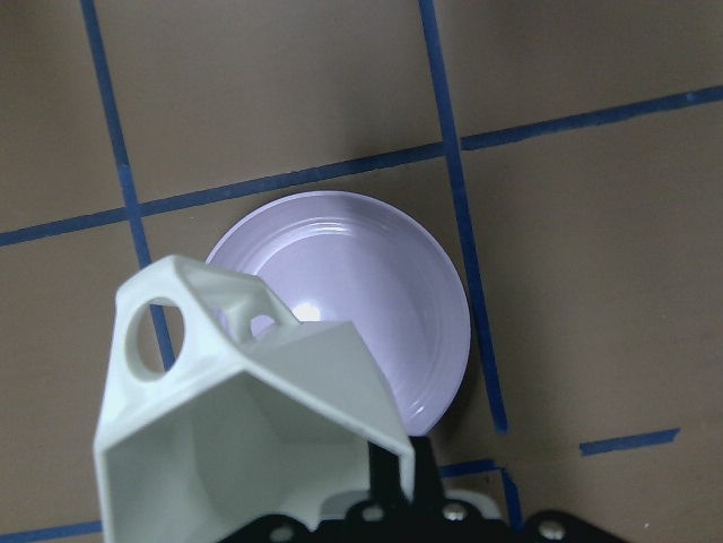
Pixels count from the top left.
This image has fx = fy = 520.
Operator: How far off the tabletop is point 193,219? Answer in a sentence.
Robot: It's 0.000 m up.
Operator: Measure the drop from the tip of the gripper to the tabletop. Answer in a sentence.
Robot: The drop is 0.236 m.
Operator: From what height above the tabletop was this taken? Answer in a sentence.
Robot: It's 0.389 m up.
